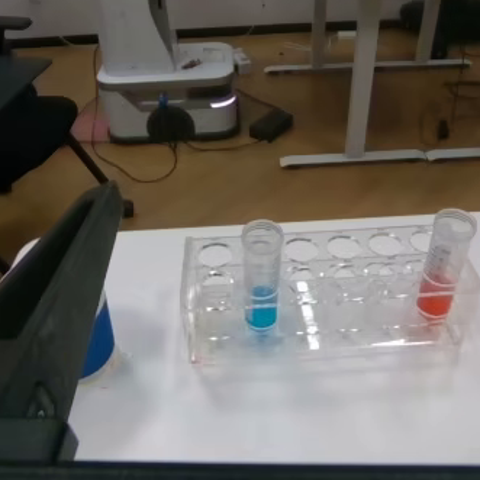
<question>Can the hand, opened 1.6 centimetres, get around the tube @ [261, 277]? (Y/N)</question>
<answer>N</answer>
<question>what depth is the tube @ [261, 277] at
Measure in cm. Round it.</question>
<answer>about 35 centimetres</answer>
